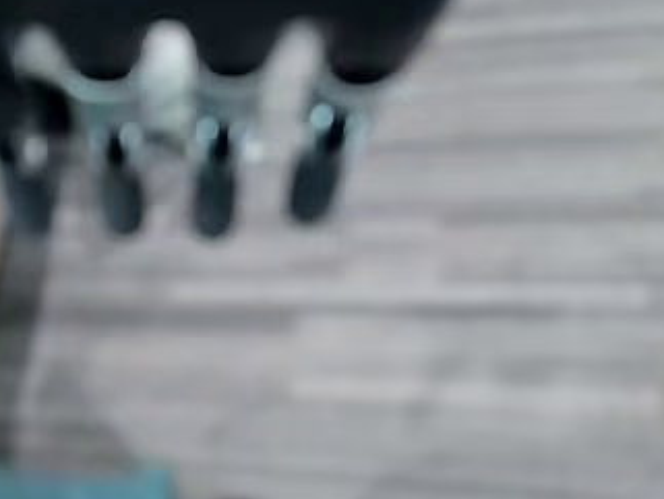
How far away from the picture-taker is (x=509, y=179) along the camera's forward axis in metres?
0.730

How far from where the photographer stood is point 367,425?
0.619m

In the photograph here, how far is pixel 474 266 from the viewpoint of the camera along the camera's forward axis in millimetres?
688

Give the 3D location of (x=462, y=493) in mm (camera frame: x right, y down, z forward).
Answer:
(113, 216, 594)

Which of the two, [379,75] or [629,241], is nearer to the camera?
[379,75]

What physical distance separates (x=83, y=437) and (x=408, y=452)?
32.0cm

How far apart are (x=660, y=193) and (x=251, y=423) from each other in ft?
1.460

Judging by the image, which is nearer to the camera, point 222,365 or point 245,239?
point 222,365

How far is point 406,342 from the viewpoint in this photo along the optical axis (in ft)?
2.148

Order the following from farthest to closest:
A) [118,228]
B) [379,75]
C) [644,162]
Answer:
1. [644,162]
2. [118,228]
3. [379,75]

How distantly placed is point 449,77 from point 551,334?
0.304 meters

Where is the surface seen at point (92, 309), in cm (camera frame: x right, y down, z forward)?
(-26.0, 6.3, 68.1)

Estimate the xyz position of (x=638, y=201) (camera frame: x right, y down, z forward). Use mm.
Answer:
(281, -39, 716)

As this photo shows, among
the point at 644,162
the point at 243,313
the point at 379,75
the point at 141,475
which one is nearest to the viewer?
the point at 379,75

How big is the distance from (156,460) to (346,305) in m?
0.246

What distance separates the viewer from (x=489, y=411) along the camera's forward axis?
0.626 metres

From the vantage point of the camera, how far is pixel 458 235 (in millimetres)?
703

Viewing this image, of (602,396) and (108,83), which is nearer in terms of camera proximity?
(108,83)

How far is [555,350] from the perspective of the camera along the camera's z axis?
2.135 ft

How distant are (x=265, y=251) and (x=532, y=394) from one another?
0.941ft

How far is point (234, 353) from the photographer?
65.3 centimetres

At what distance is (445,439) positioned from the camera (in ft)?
2.014

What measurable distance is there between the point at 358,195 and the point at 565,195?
0.194 meters
